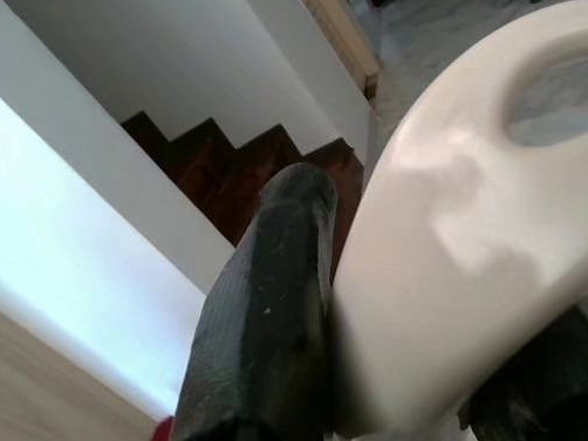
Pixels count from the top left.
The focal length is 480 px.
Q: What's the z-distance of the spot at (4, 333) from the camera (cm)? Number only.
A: 103.5
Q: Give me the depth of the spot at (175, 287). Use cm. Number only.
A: 88.6
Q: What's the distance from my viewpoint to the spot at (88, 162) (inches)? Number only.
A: 32.2
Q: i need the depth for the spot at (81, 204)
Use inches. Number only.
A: 32.7
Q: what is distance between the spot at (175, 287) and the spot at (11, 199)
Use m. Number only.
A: 0.322
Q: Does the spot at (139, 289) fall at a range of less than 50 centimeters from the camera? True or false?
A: False.
